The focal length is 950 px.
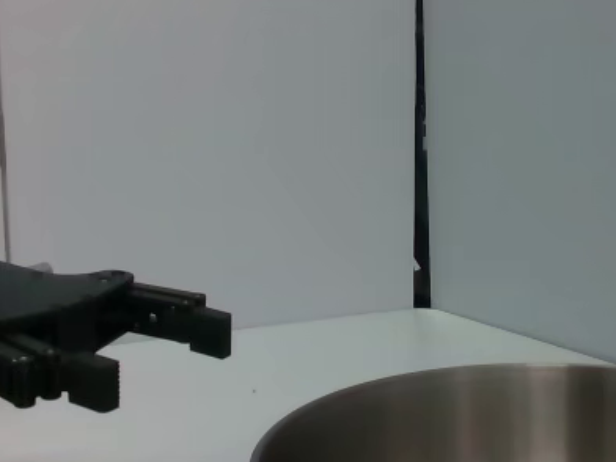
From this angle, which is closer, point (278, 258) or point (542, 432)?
point (542, 432)

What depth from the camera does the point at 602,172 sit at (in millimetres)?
750

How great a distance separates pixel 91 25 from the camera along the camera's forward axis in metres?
0.845

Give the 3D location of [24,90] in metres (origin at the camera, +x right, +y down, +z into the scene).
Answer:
(-0.239, -0.119, 0.829)

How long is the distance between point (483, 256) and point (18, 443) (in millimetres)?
479

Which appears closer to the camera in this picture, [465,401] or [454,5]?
[465,401]

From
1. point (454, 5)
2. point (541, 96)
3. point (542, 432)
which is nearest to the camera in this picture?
point (542, 432)

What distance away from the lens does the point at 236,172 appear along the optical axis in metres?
0.919

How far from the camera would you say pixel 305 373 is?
768 millimetres

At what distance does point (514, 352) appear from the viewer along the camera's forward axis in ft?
2.668

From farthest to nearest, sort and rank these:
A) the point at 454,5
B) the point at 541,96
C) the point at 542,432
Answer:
the point at 454,5 → the point at 541,96 → the point at 542,432

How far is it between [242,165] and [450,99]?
21.8 cm

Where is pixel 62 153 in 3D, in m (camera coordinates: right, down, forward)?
(-0.213, -0.068, 0.849)

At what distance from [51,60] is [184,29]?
122 millimetres

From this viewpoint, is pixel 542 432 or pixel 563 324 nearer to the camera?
pixel 542 432

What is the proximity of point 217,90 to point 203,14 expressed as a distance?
0.069 meters

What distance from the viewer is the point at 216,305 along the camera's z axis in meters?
0.927

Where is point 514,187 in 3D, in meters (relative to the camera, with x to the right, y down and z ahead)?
(0.190, -0.040, 0.863)

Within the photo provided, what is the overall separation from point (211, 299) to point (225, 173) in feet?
0.400

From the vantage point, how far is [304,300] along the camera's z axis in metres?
0.967

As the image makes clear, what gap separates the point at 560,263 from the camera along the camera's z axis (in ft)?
2.667

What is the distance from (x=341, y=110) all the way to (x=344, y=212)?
104mm

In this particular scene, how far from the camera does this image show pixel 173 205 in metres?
0.897
